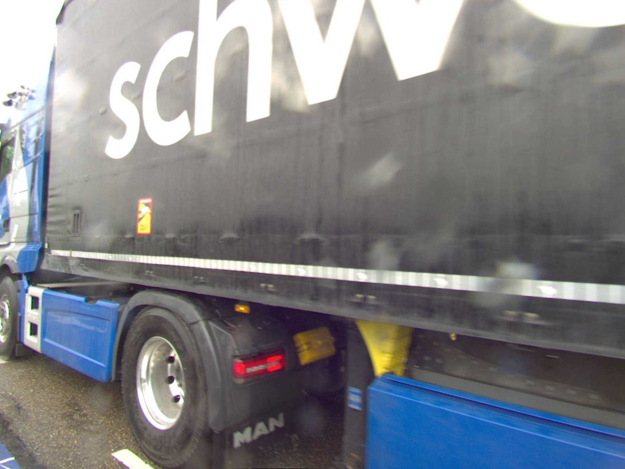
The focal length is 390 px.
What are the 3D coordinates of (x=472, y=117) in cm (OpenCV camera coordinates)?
(53, -38, 135)

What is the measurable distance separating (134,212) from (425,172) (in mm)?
2103

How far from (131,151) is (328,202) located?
173 cm

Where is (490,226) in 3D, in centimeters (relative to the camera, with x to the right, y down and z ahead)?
(60, -2, 138)

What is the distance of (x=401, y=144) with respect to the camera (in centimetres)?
153

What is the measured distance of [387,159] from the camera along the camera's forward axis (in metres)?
1.59

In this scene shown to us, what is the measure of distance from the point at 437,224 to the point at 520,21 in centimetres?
68

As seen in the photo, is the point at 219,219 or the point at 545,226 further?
the point at 219,219

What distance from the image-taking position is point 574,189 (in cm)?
122

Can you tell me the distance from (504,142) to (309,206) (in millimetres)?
858

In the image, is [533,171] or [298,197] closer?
[533,171]

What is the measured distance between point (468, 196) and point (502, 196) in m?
0.10

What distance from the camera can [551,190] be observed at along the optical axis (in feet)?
4.14

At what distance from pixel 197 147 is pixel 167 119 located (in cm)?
39

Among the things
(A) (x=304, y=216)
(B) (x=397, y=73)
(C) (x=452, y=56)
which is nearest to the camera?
(C) (x=452, y=56)

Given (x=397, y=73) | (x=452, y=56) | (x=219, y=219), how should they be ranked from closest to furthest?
(x=452, y=56), (x=397, y=73), (x=219, y=219)

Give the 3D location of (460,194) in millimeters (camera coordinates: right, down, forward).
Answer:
(516, -137, 1410)

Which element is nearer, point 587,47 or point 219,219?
point 587,47

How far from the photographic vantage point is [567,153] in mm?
1262

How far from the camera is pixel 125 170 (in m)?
2.78

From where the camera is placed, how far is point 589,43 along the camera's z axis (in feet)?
4.00

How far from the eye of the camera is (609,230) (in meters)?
1.17

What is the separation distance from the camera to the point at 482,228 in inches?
54.9
